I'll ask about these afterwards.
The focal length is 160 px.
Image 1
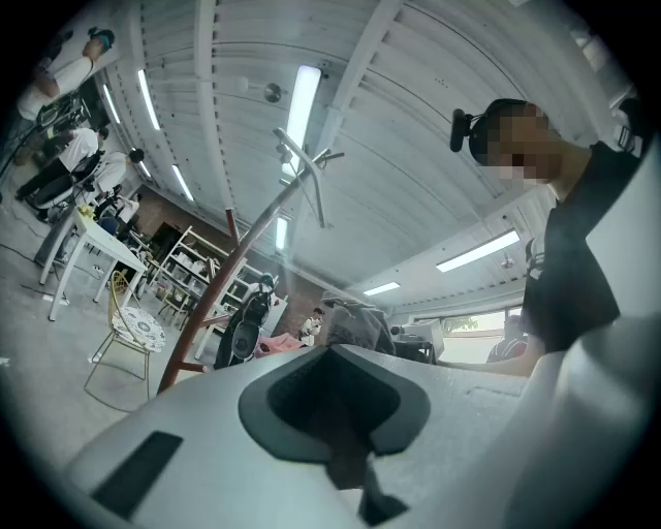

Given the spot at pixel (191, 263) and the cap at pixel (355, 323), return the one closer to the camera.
The cap at pixel (355, 323).

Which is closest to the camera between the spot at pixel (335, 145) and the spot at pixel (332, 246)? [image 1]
The spot at pixel (335, 145).

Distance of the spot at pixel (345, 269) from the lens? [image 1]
Approx. 4.25 metres.

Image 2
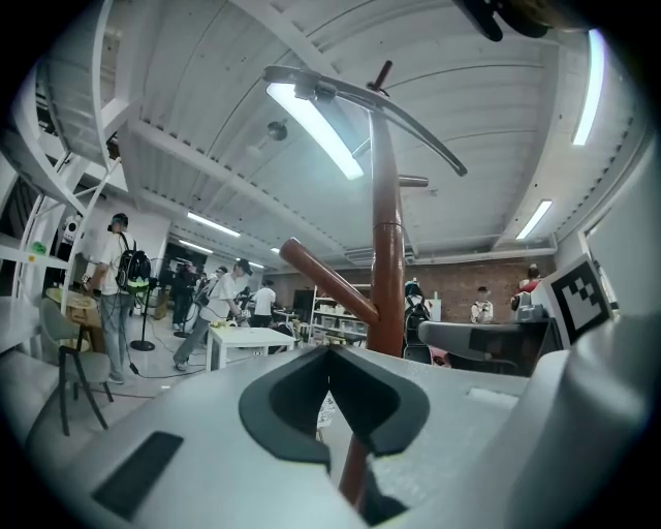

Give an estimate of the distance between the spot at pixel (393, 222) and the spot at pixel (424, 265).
Approx. 4.53 metres.

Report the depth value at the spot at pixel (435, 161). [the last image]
Approx. 1.53 metres.

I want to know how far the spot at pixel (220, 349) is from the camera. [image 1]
Approx. 1.61 metres.

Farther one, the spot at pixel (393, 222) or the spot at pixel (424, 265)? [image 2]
The spot at pixel (424, 265).

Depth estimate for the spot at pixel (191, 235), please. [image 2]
Approx. 4.52 metres.

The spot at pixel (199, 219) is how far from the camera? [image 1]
Approx. 4.13 metres.

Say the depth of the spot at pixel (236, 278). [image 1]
Approx. 3.61 metres.

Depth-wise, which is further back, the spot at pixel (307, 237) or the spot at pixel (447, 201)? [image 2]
The spot at pixel (307, 237).

